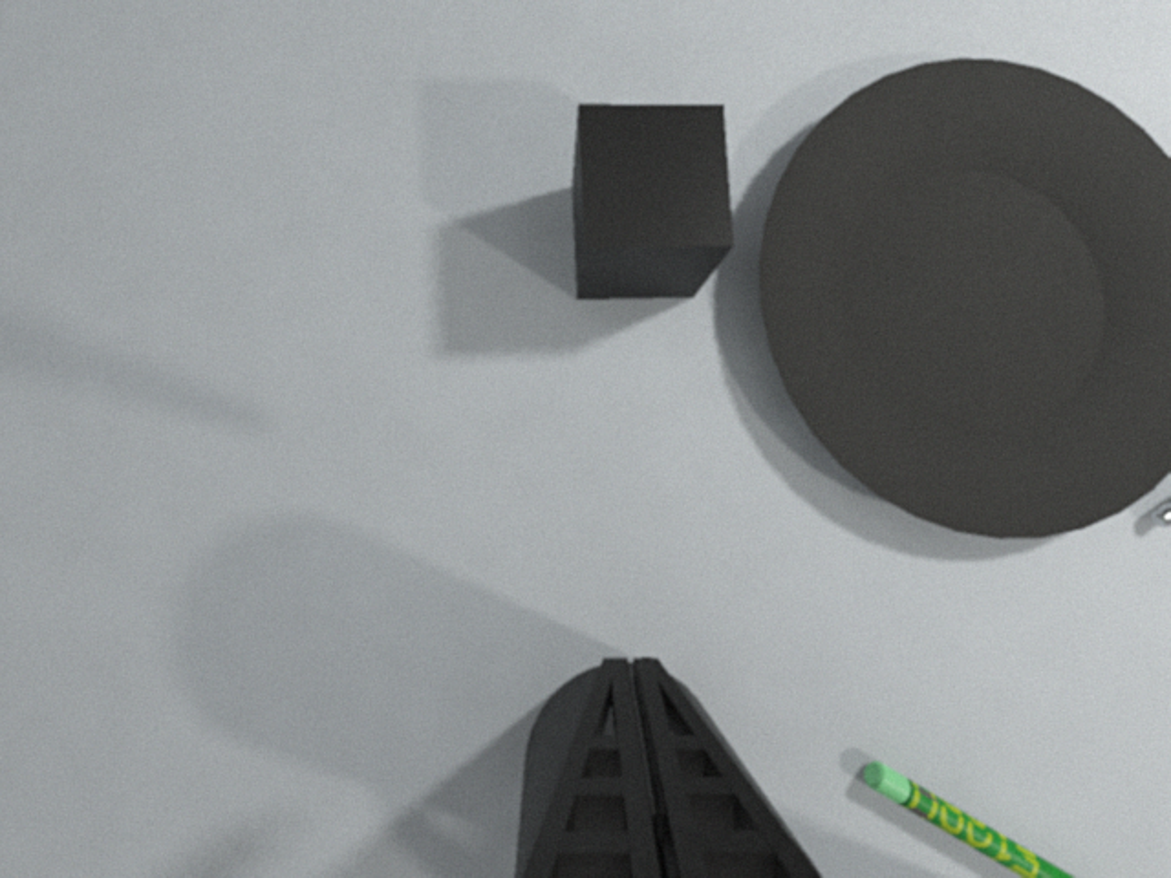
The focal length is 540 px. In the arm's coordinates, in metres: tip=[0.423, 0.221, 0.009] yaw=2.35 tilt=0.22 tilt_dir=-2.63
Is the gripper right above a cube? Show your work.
Cube: pixel (650, 200)
Going straight down, the gripper lands at: (594, 588)
Offset right in the image ≈ 0.014 m
Offset up in the image ≈ 0.124 m
Image right, in the arm's axes = (cos(yaw), sin(yaw)) = (cos(2.35), sin(2.35)) = (-0.703, 0.711)
Image up, in the arm's axes = (-sin(yaw), cos(yaw)) = (-0.711, -0.703)
Move = offset right * image right + offset up * image up = 0.014 * (-0.703, 0.711) + 0.124 * (-0.711, -0.703) = (-0.098, -0.077) m
Target = tip + move = (0.423, 0.221) + (-0.098, -0.077) = (0.325, 0.144) m
Distance to move = sqrt((-0.098)^2 + (-0.077)^2) = 0.125 m
Lined up (within 0.02 m)? 0.125 >= 0.02, so no
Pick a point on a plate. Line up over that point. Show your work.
Plate: pixel (977, 297)
Going straight down, the gripper lands at: (594, 588)
Offset right in the image ≈ 0.152 m
Offset up in the image ≈ 0.111 m
Image right, in the arm's axes = (cos(yaw), sin(yaw)) = (cos(2.35), sin(2.35)) = (-0.703, 0.711)
Image up, in the arm's axes = (-sin(yaw), cos(yaw)) = (-0.711, -0.703)
Move = offset right * image right + offset up * image up = 0.152 * (-0.703, 0.711) + 0.111 * (-0.711, -0.703) = (-0.186, 0.030) m
Target = tip + move = (0.423, 0.221) + (-0.186, 0.030) = (0.237, 0.251) m
Distance to move = sqrt((-0.186)^2 + 0.030^2) = 0.188 m
Lined up already (within 0.02 m)? 0.188 >= 0.02, so no
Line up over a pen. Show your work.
Pen: pixel (959, 824)
Going straight down, the gripper lands at: (594, 588)
Offset right in the image ≈ 0.128 m
Offset up in the image ≈ -0.081 m
Image right, in the arm's axes = (cos(yaw), sin(yaw)) = (cos(2.35), sin(2.35)) = (-0.703, 0.711)
Image up, in the arm's axes = (-sin(yaw), cos(yaw)) = (-0.711, -0.703)
Move = offset right * image right + offset up * image up = 0.128 * (-0.703, 0.711) + (-0.081) * (-0.711, -0.703) = (-0.032, 0.148) m
Target = tip + move = (0.423, 0.221) + (-0.032, 0.148) = (0.391, 0.369) m
Distance to move = sqrt((-0.032)^2 + 0.148^2) = 0.151 m
Lined up already (within 0.02 m)? 0.151 >= 0.02, so no
